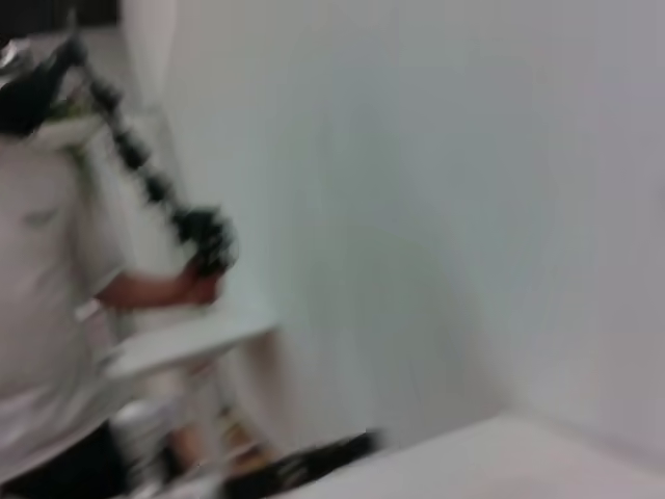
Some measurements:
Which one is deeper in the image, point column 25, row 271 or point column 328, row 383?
point column 328, row 383

